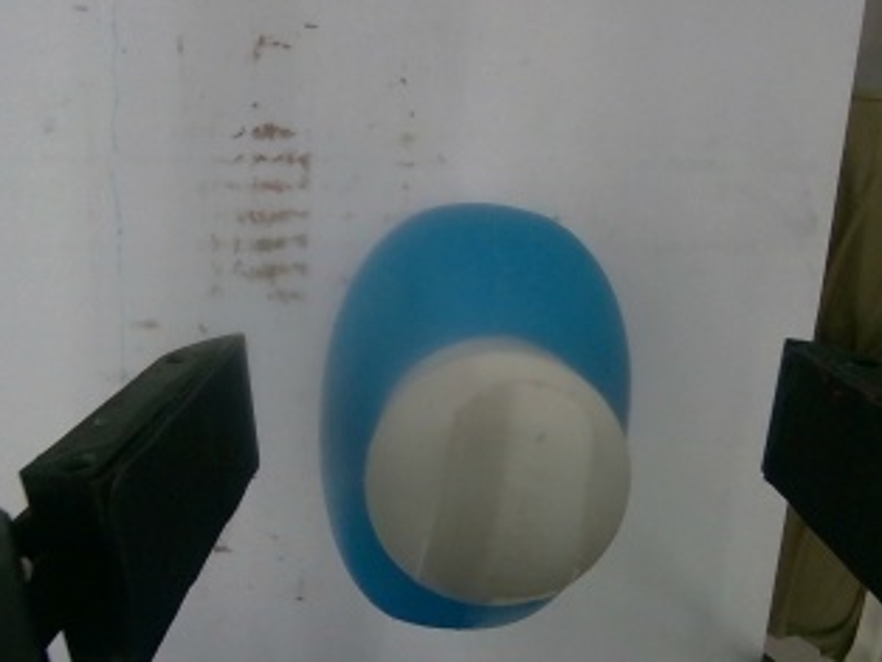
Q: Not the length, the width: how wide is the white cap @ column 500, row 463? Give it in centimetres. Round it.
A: 3 centimetres
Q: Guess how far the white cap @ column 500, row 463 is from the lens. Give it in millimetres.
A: 70 millimetres
